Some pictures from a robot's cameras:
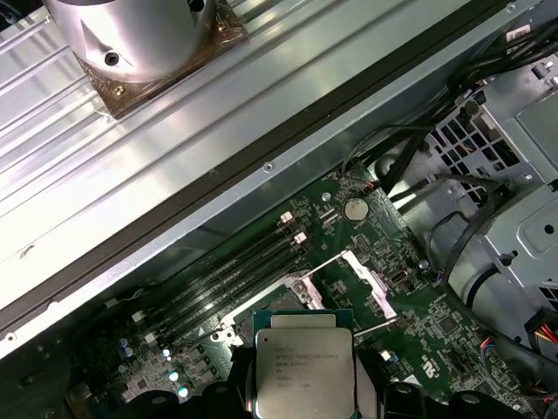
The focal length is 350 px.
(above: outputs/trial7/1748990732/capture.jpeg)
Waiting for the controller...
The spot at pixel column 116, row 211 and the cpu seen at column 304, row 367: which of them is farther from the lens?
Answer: The spot at pixel column 116, row 211
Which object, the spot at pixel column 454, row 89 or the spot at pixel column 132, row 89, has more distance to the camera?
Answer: The spot at pixel column 132, row 89
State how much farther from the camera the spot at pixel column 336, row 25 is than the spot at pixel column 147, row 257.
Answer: 17.7cm
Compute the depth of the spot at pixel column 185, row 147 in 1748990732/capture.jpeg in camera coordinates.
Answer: 32.6cm
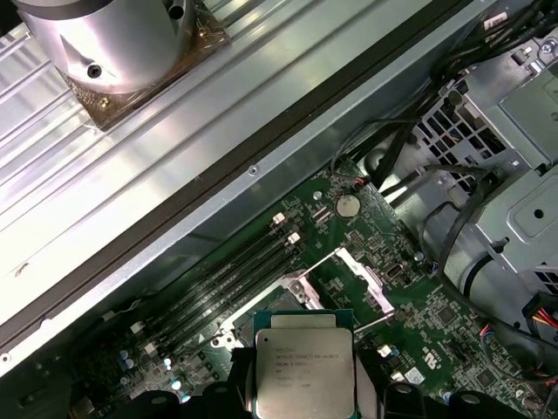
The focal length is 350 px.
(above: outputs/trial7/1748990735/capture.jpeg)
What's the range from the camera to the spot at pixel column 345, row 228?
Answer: 30.0cm
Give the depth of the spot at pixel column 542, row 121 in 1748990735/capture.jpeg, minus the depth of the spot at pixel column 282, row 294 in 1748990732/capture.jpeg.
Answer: -7.1cm
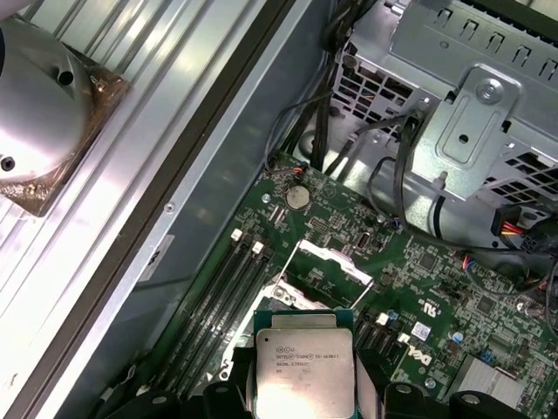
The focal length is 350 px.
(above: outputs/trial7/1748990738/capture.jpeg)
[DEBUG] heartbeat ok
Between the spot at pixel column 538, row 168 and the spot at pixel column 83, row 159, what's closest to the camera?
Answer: The spot at pixel column 538, row 168
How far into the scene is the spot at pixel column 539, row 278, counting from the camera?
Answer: 28.4cm
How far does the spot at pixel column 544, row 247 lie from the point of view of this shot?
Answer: 21.0cm
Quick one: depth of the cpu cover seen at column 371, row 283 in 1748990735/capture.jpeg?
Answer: 24.4cm
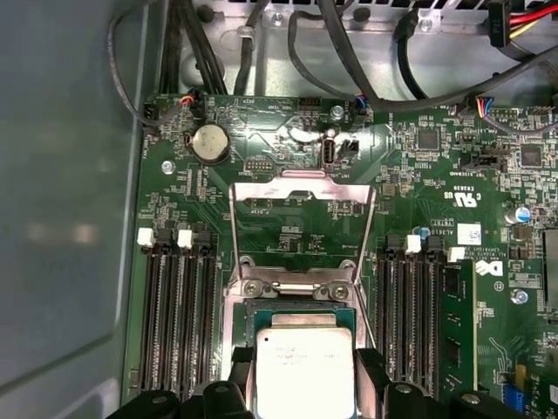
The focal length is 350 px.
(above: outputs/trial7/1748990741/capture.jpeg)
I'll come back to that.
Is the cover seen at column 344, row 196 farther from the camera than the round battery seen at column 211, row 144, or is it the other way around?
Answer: The round battery
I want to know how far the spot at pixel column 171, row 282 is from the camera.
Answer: 18.5cm
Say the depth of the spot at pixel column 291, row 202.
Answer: 19.2cm
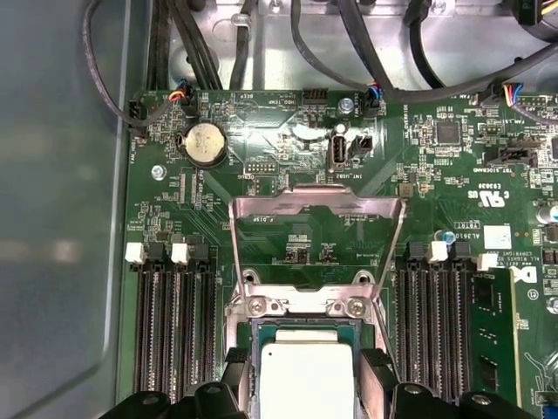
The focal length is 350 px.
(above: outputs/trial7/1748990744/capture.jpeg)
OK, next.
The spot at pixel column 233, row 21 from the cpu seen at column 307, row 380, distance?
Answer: 19.2cm
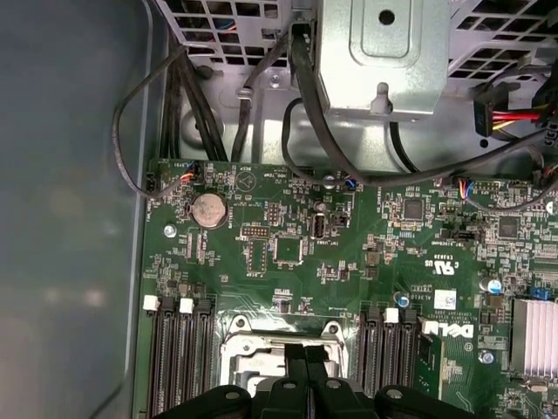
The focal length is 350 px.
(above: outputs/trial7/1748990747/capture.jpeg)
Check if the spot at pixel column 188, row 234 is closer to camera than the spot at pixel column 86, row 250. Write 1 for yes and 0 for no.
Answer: 0
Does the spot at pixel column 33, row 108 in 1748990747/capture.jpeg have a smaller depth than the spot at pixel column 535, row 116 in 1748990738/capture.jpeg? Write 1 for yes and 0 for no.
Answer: 1
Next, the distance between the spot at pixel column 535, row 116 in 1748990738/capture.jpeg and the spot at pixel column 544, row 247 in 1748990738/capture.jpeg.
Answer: 8.4cm
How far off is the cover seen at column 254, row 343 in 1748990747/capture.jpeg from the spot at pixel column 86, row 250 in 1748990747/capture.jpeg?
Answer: 10.5cm
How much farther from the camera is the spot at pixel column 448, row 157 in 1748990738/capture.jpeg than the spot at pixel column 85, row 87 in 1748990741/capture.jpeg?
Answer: 7.6cm
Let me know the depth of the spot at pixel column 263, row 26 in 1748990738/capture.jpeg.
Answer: 16.2cm
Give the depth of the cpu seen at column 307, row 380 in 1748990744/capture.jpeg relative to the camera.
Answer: 15.4cm
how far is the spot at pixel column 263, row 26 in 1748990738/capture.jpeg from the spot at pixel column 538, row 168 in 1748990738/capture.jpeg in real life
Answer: 20.9cm
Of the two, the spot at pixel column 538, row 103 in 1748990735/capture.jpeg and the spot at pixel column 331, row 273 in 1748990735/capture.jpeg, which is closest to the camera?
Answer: The spot at pixel column 538, row 103 in 1748990735/capture.jpeg
